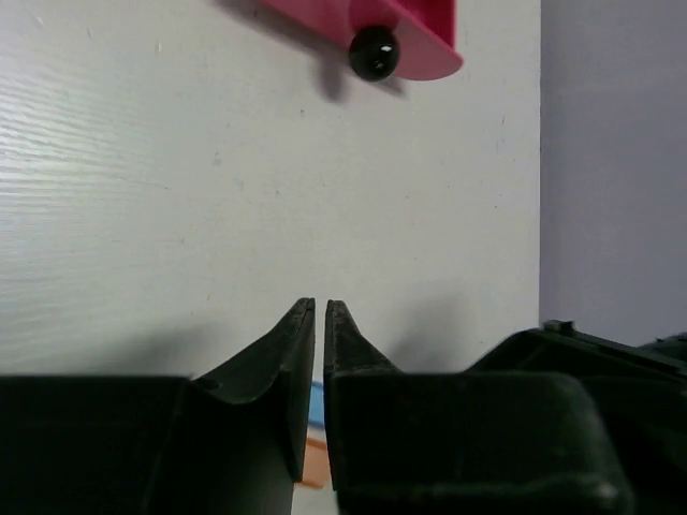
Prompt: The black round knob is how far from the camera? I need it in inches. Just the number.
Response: 9.5

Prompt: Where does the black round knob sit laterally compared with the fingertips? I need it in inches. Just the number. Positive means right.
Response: 1.0

